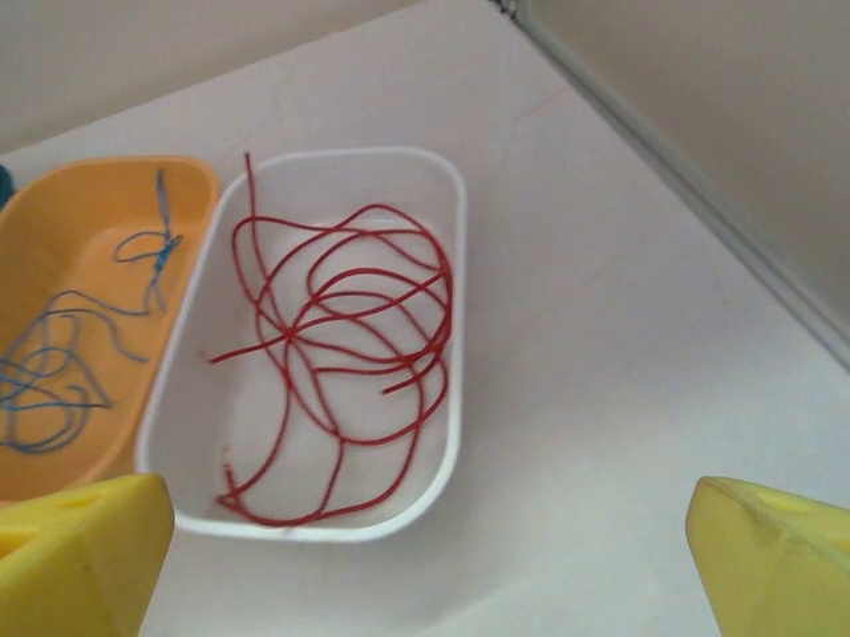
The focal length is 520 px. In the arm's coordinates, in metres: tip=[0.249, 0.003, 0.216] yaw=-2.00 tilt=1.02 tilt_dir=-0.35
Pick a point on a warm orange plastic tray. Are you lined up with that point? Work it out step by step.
Warm orange plastic tray: at (63, 226)
Where the gripper would land, going straight down: (477, 589)
Error right in the image ≈ -0.304 m
Error up in the image ≈ 0.247 m
Image right, in the arm's axes = (cos(yaw), sin(yaw)) = (cos(-2.00), sin(-2.00)) = (-0.416, -0.909)
Image up, in the arm's axes = (-sin(yaw), cos(yaw)) = (0.909, -0.416)
Move = error right · image right + error up · image up = -0.304 · (-0.416, -0.909) + 0.247 · (0.909, -0.416) = (0.351, 0.174) m
New position = tip + move = (0.249, 0.003) + (0.351, 0.174) = (0.600, 0.177) m
Length of the move = √(0.351² + 0.174²) = 0.392 m
Lined up (within 0.02 m)? 0.392 ≥ 0.02, so no
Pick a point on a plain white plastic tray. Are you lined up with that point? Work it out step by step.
Plain white plastic tray: at (207, 410)
Where the gripper would land, going straight down: (477, 589)
Error right in the image ≈ -0.154 m
Error up in the image ≈ 0.094 m
Image right, in the arm's axes = (cos(yaw), sin(yaw)) = (cos(-2.00), sin(-2.00)) = (-0.416, -0.909)
Image up, in the arm's axes = (-sin(yaw), cos(yaw)) = (0.909, -0.416)
Move = error right · image right + error up · image up = -0.154 · (-0.416, -0.909) + 0.094 · (0.909, -0.416) = (0.150, 0.101) m
New position = tip + move = (0.249, 0.003) + (0.150, 0.101) = (0.399, 0.104) m
Length of the move = √(0.150² + 0.101²) = 0.181 m
Lined up (within 0.02 m)? 0.181 ≥ 0.02, so no
